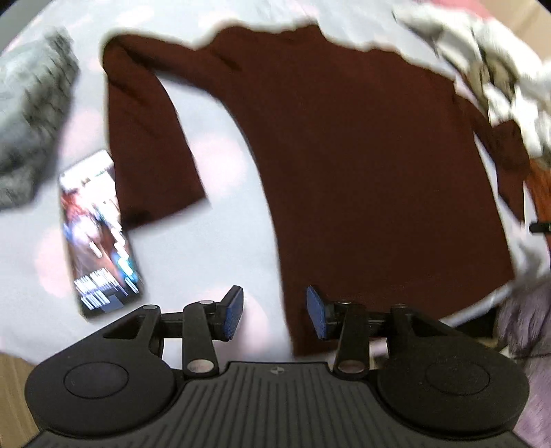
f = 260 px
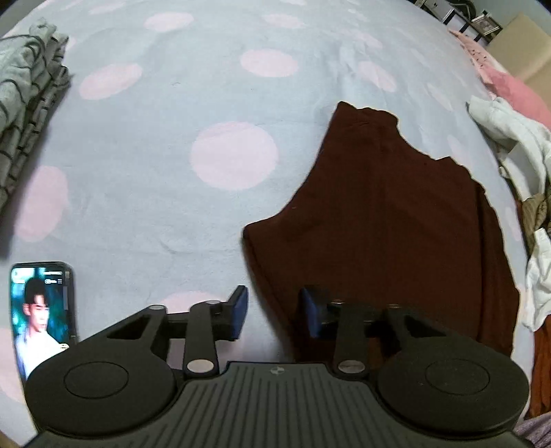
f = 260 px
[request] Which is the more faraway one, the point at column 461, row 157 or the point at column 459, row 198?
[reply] the point at column 461, row 157
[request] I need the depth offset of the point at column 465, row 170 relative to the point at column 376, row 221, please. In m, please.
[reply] 0.085 m
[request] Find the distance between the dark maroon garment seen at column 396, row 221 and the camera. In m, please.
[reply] 0.223 m
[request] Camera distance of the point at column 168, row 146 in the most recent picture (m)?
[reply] 0.194 m
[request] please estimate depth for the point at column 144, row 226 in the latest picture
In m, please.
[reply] 0.171 m
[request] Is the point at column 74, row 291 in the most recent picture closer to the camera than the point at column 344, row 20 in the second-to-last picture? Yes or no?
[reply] yes
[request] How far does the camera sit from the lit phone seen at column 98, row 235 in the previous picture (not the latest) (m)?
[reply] 0.186 m
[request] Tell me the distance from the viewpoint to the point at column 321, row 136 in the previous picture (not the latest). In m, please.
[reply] 0.247 m
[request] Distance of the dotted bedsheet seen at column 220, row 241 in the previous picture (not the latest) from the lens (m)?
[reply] 0.210 m
